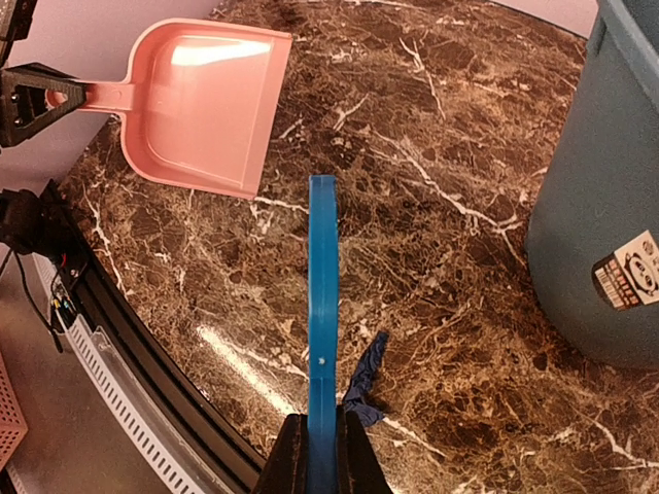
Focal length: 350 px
Operator: Depth estimate for the spot at x=546, y=217, please.
1) 13.3 cm
2) 21.8 cm
Robot: 2
Operator: Give me the range from the camera to the spot at x=68, y=222.
1) 52.3 cm
2) 96.1 cm
Robot: 1
Operator: From where this photo was taken, how far away is the spot at x=559, y=355?
1) 18.4 cm
2) 26.9 cm
3) 12.6 cm
Robot: 2
Operator: closest to cam between the spot at x=209, y=59 and the spot at x=179, y=369?
1) the spot at x=209, y=59
2) the spot at x=179, y=369
Robot: 1
Operator: What's the range from the camera to the spot at x=76, y=480?
1) 35.5 cm
2) 16.1 cm
Robot: 1
